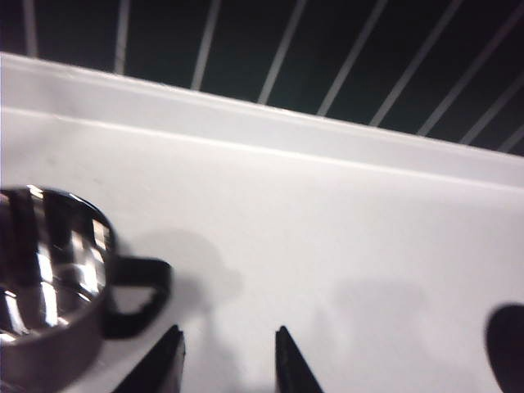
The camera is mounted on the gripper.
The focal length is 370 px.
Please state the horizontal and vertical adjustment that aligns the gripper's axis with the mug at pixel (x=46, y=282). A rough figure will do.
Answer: 0.15m left and 0.10m down.
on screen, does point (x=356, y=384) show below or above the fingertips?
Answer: Below.
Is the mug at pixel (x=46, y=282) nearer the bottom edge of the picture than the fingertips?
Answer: No.
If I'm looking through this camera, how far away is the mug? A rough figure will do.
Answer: 0.26m.
